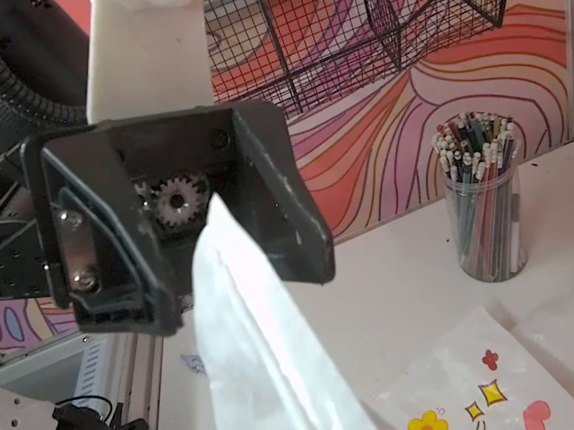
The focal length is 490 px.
[request] Estimate the real-world distance between the surface at (484, 382) and the surface at (344, 11).
[reply] Somewhere around 434 mm.
[request] Where along the depth axis is the surface at (414, 9), counting from the camera?
[reply] Roughly 620 mm.
[request] As seen in the photo, which lies farther from the camera: the surface at (532, 24) or the surface at (484, 382)?
[reply] That would be the surface at (532, 24).
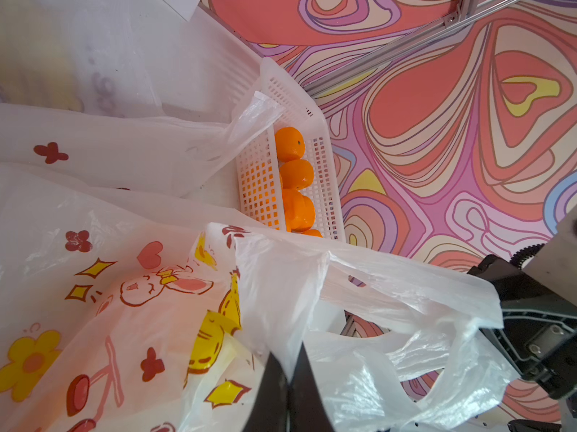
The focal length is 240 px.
[request] Estimate the real-world distance between the white basket located at (262, 187) and the surface at (347, 152).
[reply] Somewhere around 512 mm.
[request] Where along the depth axis is the white basket located at (262, 187), counting from the camera?
[reply] Roughly 357 mm.
[request] As seen in the photo, which lies farther from the camera: the surface at (338, 172) or the surface at (458, 239)?
[reply] That would be the surface at (338, 172).
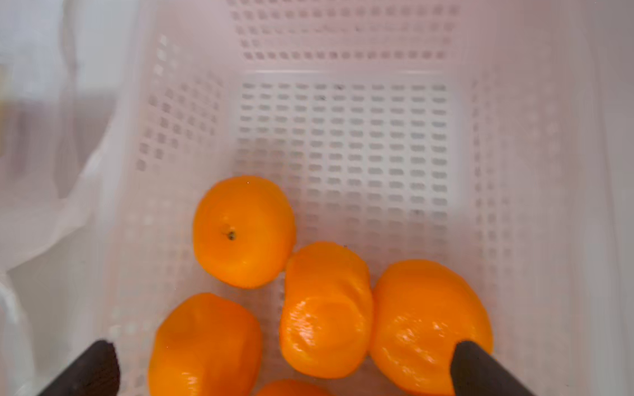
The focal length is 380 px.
[request] Estimate the real-world distance between the surface at (399, 346) and the oranges located at (245, 231).
[reply] Somewhere around 114 mm.
[request] Where along the depth axis is the oranges located at (245, 231), counting from the camera?
[reply] Roughly 255 mm.
[request] As seen in the photo, which lies farther from the camera: the surface at (628, 166) or the surface at (157, 333)?
[reply] That would be the surface at (628, 166).
